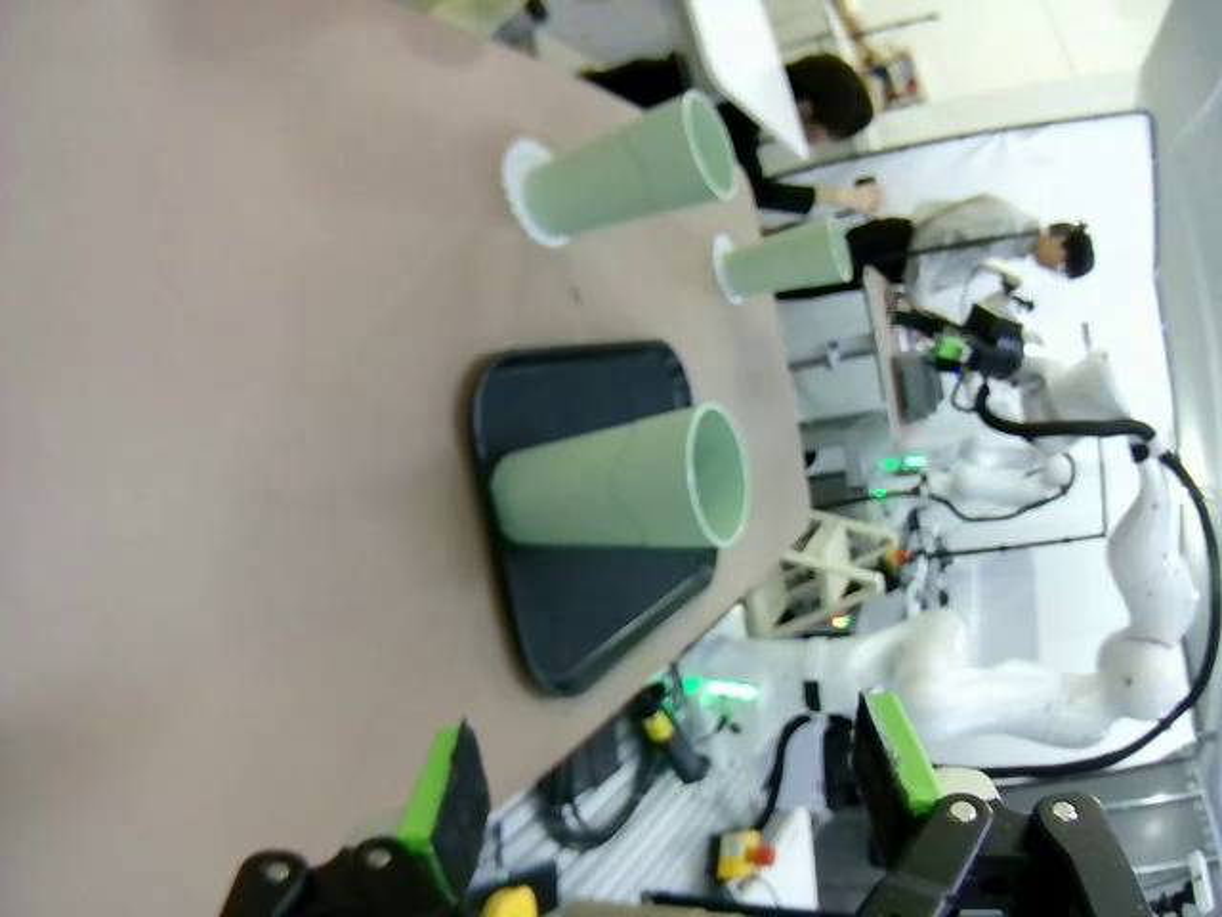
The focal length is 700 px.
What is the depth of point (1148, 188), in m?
2.223
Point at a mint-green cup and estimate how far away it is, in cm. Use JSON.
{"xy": [663, 478], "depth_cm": 38.9}
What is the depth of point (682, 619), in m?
0.696
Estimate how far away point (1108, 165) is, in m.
2.244
